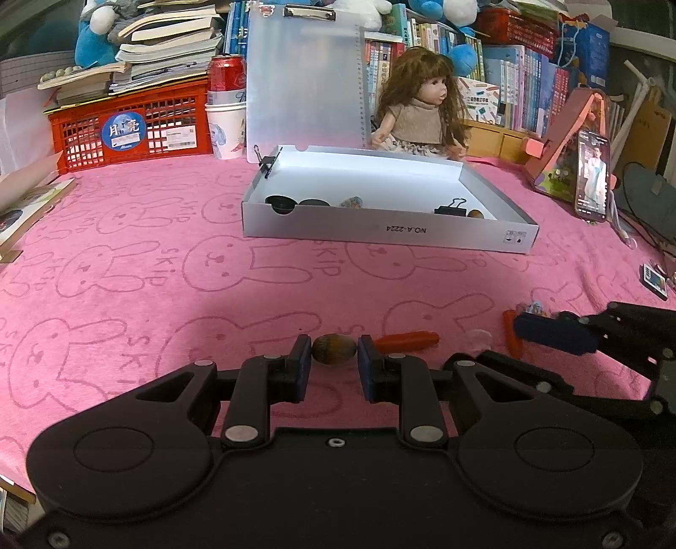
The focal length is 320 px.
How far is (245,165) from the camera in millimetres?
466

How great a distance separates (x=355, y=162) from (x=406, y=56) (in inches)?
9.32

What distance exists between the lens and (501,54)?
1.860ft

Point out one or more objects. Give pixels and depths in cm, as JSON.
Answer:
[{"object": "brown nut", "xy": [334, 349], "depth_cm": 16.8}, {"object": "grey-white box", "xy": [380, 230], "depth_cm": 27.9}, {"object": "pink cloth", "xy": [127, 270], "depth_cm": 22.6}]

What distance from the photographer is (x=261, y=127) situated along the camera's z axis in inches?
19.21

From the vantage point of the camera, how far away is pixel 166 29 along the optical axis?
1.229ft

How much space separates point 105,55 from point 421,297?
0.72 meters

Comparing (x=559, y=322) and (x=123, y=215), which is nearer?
(x=559, y=322)

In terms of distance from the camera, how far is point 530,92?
601 millimetres

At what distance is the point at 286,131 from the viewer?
1.675 feet

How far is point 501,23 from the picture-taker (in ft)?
1.70

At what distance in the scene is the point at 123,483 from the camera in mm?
38

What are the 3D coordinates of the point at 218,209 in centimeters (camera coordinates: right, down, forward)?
(-13.0, -6.2, 32.8)

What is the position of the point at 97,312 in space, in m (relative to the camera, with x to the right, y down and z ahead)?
(-0.177, 0.035, 0.183)

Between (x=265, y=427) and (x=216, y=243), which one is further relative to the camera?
(x=216, y=243)

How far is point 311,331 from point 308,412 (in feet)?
0.19

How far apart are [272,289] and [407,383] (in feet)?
0.52
